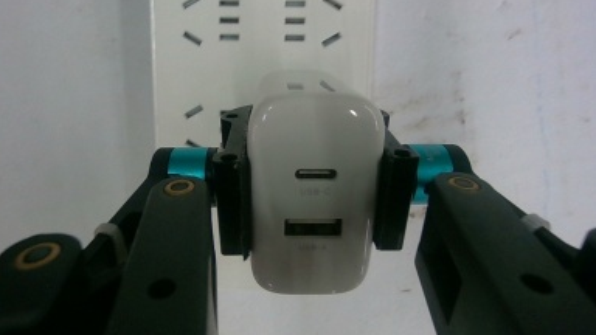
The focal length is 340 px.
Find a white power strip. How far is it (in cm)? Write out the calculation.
Pixel: (255, 20)
Opposite edges: (154, 56), (371, 56)
Span in the image = 371 - 154 = 217 px
Physical span: about 8.5 cm
Distance = focal length * physical span / span in the image = 340 * 8.5 / 217 = 13.3 cm
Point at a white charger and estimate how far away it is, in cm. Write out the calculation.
Pixel: (317, 126)
Opposite edges: (252, 183), (376, 183)
Span in the image = 376 - 252 = 124 px
Physical span: about 3.0 cm
Distance = focal length * physical span / span in the image = 340 * 3.0 / 124 = 8.2 cm
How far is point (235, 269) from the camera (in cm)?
13.8
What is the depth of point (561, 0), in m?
0.155
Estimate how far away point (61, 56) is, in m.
0.160
